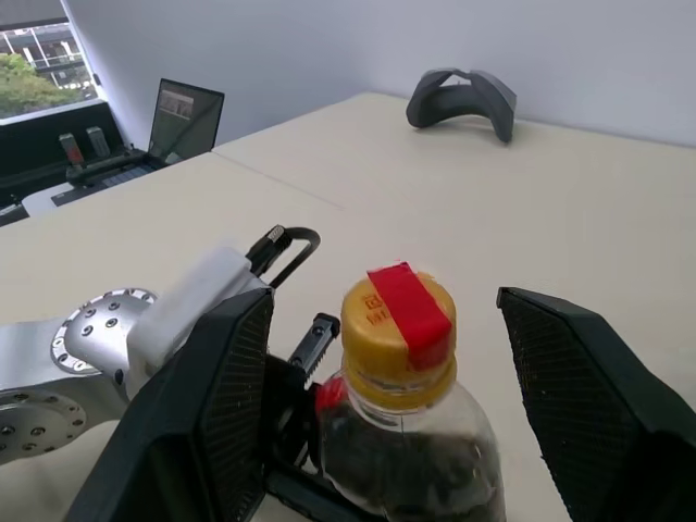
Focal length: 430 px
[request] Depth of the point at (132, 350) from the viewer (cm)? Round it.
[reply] The point at (132, 350) sits about 13cm away.
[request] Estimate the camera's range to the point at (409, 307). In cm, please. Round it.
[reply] Maybe 10cm.
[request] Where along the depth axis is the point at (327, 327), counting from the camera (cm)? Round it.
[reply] 21cm, roughly.
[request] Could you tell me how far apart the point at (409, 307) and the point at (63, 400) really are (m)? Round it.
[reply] I get 0.19m.
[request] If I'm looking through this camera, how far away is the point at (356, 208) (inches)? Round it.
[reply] That's 20in.
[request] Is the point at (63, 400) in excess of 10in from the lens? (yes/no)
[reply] No.
